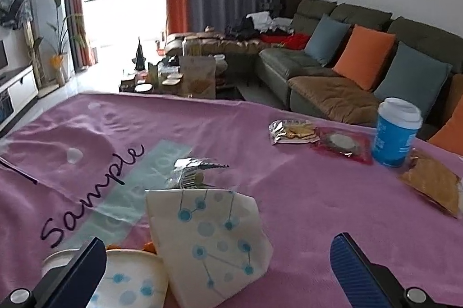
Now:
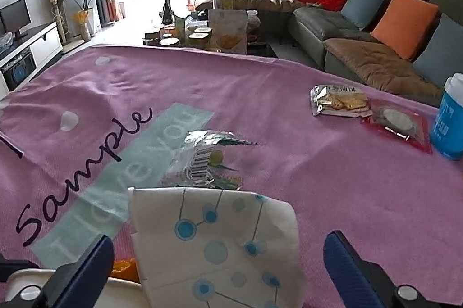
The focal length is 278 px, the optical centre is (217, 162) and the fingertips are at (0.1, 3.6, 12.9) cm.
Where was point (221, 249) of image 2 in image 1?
[209, 227]
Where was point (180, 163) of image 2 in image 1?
[173, 180]
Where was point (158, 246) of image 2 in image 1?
[168, 225]
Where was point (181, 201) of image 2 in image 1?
[181, 197]
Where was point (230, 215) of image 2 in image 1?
[213, 204]
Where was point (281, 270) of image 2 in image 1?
[250, 237]
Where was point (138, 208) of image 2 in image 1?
[152, 202]
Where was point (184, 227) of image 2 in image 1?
[183, 214]
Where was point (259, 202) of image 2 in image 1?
[231, 194]
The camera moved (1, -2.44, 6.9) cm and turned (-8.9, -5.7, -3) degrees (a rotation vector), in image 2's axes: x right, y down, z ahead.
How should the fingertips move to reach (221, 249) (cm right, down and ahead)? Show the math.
Same point in image 1: (209, 227)
Lens distortion: small
With the camera's turn undone = (209, 227) rotated by (8.9, 5.7, 3) degrees = (234, 183)
Disparity in y = 183 − 249 = -66 px
Pixels from centre = 183 − 162 = 21 px
Depth = (focal length × move down − pixels from centre × move ahead) / disparity = (278 × (-2.44) − 21 × 6.9) / (-66) = (-678.32 − 144.9) / (-66) = -823.22 / (-66) = 12.5 cm
Right of the camera ≈ 0.2 cm
Down from the camera ≈ 4.1 cm
Offset = (right, down, depth) − fingertips = (0.2, 4.1, 12.5) − (0.1, 3.6, 12.9) = (0.1, 0.5, -0.4) cm
Would closing now pinch that exact spot? yes
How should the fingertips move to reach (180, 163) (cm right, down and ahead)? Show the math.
Same point in image 1: (173, 180)
Lens distortion: small
With the camera's turn undone = (173, 180) rotated by (8.9, 5.7, 3) degrees = (201, 135)
Disparity in y = 135 − 163 = -28 px
Pixels from centre = 135 − 162 = -27 px
Depth = (focal length × move down − pixels from centre × move ahead) / disparity = (278 × (-2.44) − (-27) × 6.9) / (-28) = (-678.32 − (-186.3)) / (-28) = -492.02 / (-28) = 17.6 cm
Right of the camera = (x − centre x) × depth / focal length = (180 − 217) × 17.6 / 278 = -2.3 cm
Down from the camera = (y − centre y) × depth / focal length = (163 − 162) × 17.6 / 278 = 0.1 cm
Offset = (right, down, depth) − fingertips = (-2.3, 0.1, 17.6) − (0.1, 3.6, 12.9) = (-2.4, -3.5, 4.7) cm
Would closing now pinch that exact spot? no
